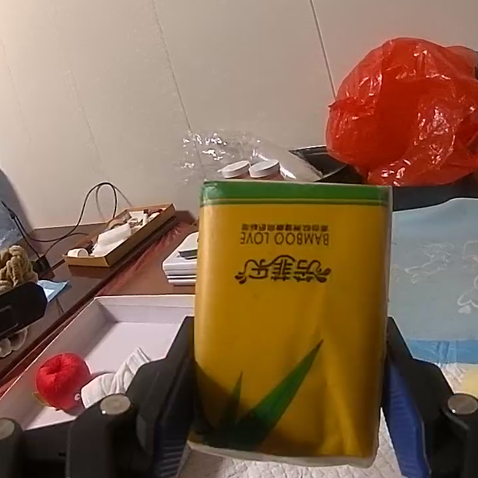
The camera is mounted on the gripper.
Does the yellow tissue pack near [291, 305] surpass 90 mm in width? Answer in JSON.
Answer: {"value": false}
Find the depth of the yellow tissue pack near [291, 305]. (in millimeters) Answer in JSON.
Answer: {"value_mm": 98}
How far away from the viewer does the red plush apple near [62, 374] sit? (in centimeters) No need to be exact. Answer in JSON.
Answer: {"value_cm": 37}
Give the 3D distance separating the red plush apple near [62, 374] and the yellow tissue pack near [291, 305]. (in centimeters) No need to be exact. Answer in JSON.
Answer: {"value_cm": 40}
